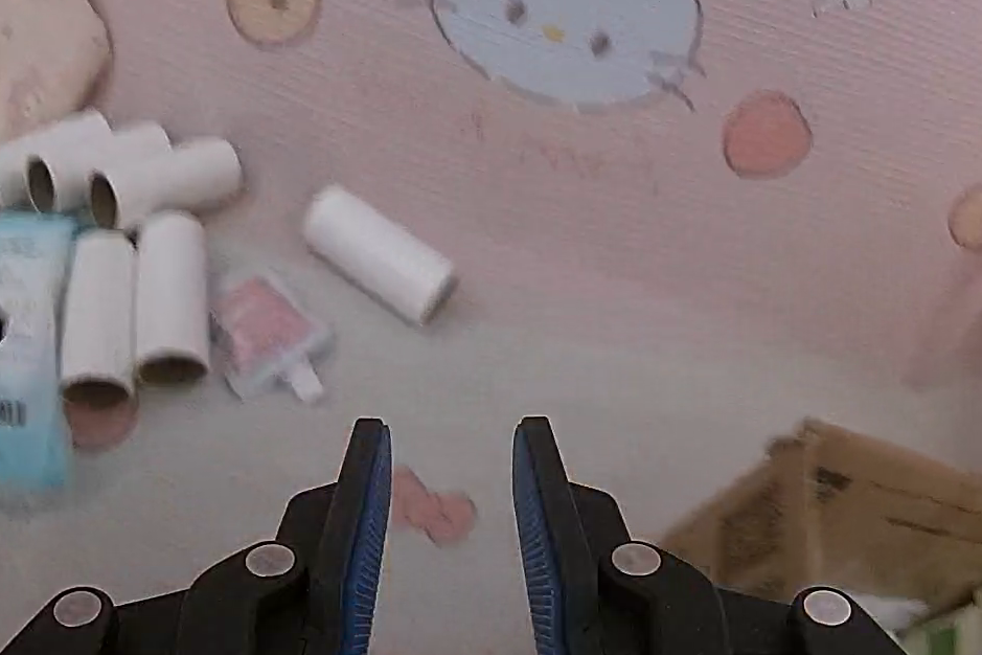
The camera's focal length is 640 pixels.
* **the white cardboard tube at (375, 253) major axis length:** 0.10 m
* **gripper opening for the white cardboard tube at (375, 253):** 0.05 m
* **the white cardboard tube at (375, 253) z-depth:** 0.40 m
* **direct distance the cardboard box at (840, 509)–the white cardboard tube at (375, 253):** 0.30 m
